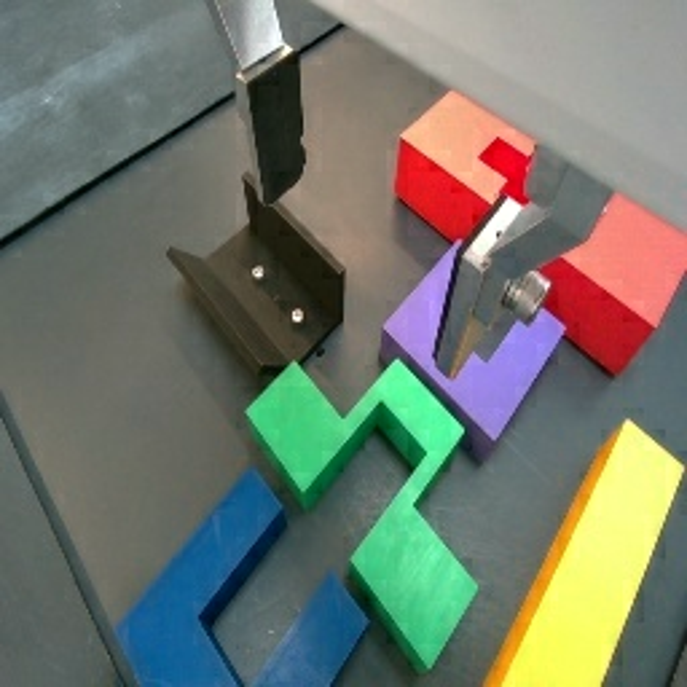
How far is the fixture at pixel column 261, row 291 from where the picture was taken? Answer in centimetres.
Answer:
35.9
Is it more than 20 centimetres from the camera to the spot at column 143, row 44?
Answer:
yes
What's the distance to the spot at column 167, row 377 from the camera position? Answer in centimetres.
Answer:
32.9
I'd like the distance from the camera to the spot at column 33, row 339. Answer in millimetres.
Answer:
343
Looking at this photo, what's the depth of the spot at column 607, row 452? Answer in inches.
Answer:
10.9
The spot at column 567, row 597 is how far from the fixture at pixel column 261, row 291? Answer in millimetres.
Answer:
270
